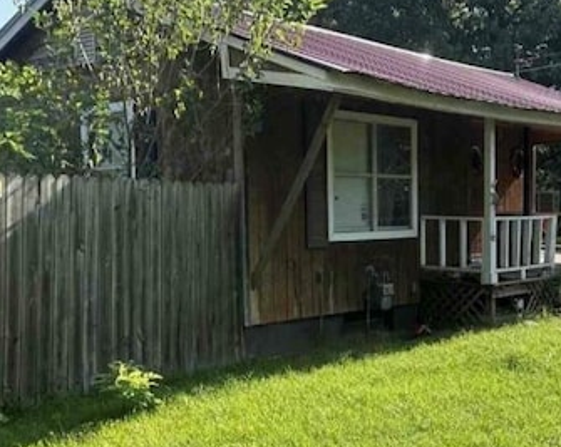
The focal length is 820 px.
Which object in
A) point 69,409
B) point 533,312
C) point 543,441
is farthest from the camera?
point 533,312

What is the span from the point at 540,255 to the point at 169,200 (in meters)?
5.89

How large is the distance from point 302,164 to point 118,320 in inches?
102

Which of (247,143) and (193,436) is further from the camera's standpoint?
(247,143)

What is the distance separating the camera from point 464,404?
595 cm

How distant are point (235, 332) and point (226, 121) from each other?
227 centimetres

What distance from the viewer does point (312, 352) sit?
28.9 ft

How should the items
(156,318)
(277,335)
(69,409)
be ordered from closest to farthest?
(69,409), (156,318), (277,335)

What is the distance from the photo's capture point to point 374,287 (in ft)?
33.2

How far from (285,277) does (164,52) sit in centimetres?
269

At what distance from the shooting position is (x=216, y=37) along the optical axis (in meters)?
8.49

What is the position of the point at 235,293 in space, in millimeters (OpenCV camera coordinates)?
(-464, 734, 8530)

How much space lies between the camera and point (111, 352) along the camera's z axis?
7285 mm

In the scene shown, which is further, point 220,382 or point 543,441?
point 220,382

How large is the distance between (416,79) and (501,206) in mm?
4713

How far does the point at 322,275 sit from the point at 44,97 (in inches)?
143

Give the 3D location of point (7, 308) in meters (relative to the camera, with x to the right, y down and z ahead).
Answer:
(-2.13, 0.68, 6.55)

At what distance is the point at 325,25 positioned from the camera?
36145 mm

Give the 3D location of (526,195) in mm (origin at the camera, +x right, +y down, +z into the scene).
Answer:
(4355, -504, 14300)

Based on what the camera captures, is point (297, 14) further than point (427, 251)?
No

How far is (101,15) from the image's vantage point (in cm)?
854

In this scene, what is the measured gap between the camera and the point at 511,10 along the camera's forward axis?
32.4 metres

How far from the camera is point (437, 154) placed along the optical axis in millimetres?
11505
